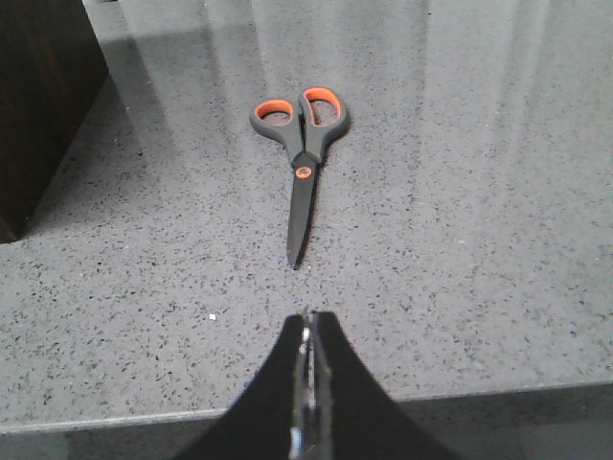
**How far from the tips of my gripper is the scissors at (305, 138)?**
Roughly 10.2 in.

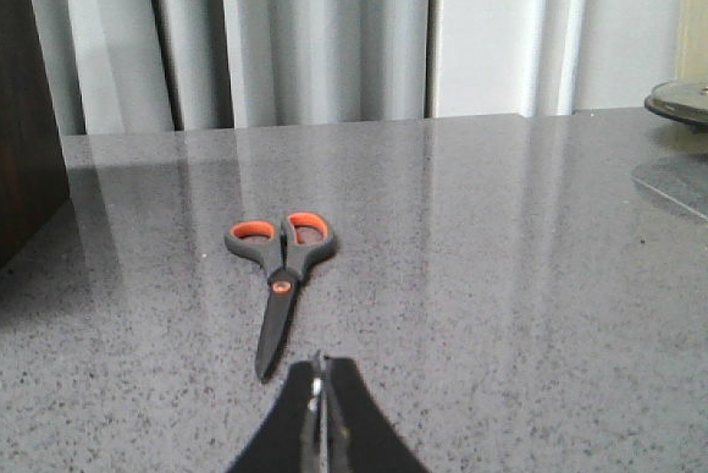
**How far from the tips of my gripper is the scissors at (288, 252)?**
Roughly 11.2 in.

